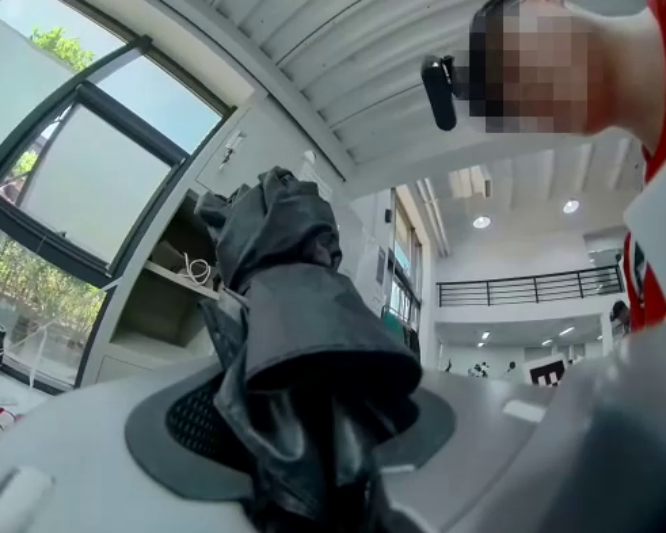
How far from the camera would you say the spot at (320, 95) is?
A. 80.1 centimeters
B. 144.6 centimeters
B.
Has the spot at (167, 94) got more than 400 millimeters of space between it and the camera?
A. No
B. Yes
B.
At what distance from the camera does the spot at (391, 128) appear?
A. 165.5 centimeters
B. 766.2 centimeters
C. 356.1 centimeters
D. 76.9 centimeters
A.
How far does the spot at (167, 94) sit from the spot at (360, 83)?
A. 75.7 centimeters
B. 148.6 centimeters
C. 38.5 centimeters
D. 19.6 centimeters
B.
